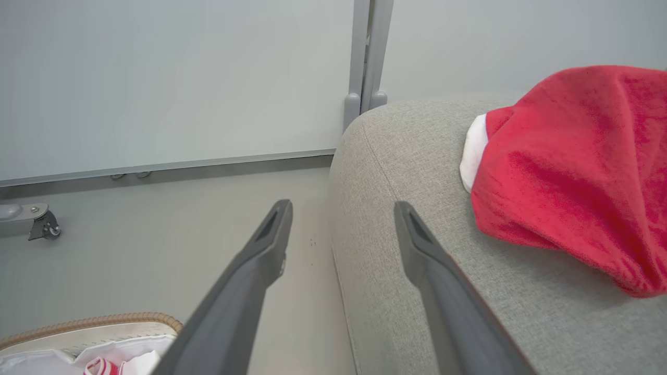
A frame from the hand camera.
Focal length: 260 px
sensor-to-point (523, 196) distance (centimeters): 16
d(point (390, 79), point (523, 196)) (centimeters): 52
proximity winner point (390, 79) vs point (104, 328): point (104, 328)
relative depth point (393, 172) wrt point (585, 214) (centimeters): 13
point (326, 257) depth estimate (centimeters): 56
